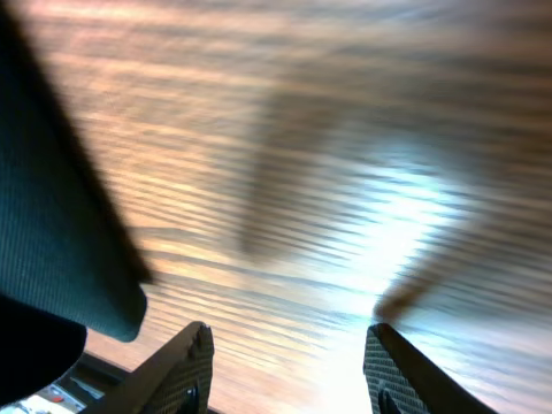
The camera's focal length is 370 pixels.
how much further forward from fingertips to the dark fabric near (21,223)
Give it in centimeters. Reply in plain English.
Around 0.7 cm to go.
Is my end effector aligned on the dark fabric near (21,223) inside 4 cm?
No.
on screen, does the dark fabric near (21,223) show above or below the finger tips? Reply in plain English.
The dark fabric near (21,223) appears above the finger tips in the picture.
